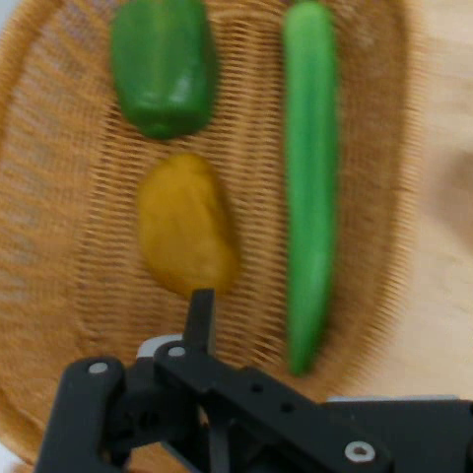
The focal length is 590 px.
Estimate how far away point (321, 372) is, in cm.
32.0
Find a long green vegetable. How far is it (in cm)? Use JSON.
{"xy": [311, 177], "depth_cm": 34.6}
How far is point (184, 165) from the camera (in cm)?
34.4
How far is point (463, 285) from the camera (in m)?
0.353
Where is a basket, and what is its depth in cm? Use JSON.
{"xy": [40, 246], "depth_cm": 37.1}
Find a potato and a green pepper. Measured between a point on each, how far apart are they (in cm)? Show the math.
Potato: at (186, 226), depth: about 33.3 cm
Green pepper: at (162, 63), depth: about 34.3 cm
Offset across the image: about 9.5 cm
Depth offset = 34.3 - 33.3 = 1.0 cm
Total distance = sqrt(offset across the image^2 + depth offset^2) = sqrt(9.5^2 + 1.0^2) = 9.6 cm
